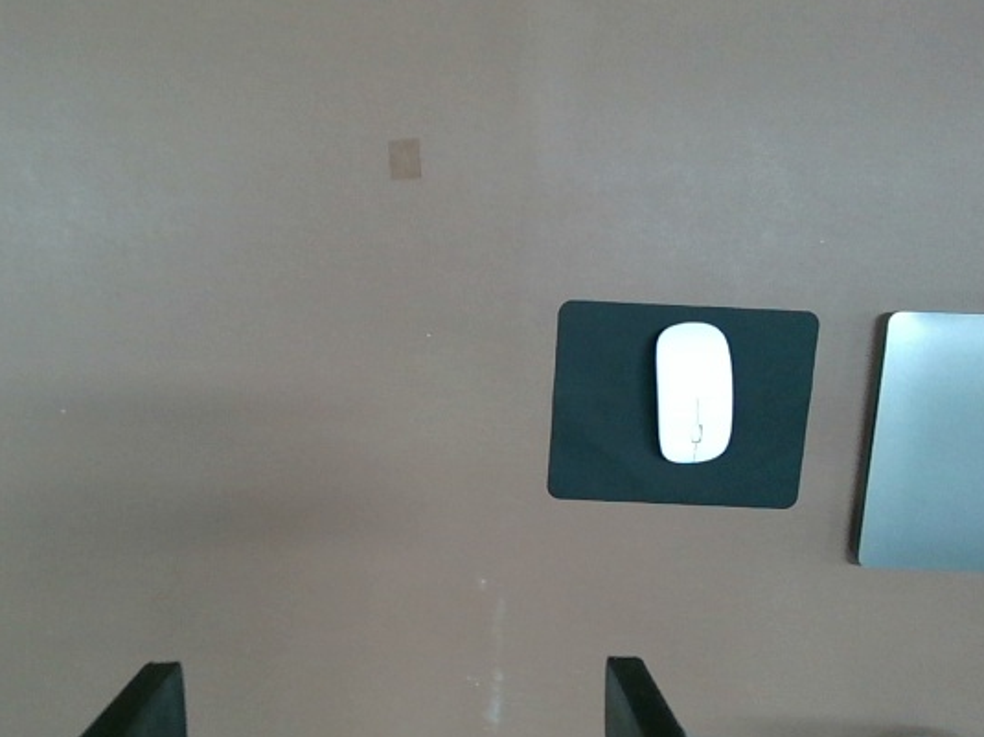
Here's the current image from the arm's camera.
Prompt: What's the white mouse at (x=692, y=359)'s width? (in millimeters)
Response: I'd put it at 59mm.

